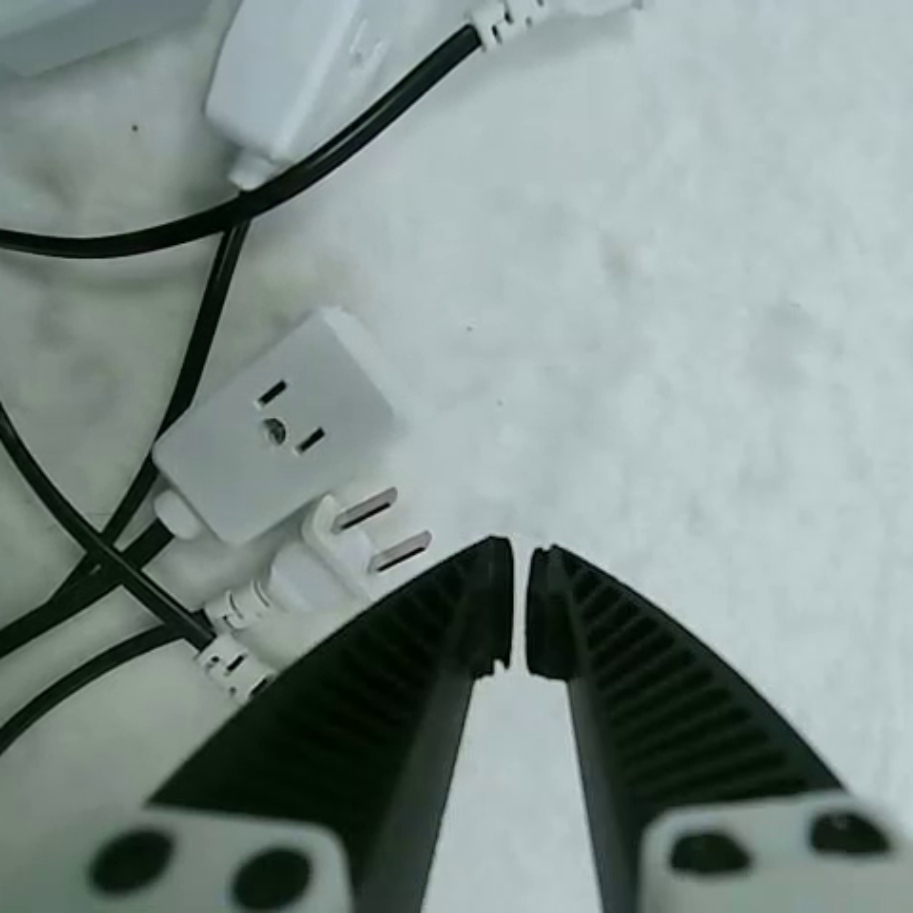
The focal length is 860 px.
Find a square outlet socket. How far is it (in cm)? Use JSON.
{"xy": [274, 447], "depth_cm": 17.3}
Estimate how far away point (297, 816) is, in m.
0.079
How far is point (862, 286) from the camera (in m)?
0.195
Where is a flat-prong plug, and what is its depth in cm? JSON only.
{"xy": [331, 548], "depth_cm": 18.0}
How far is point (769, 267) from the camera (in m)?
0.194
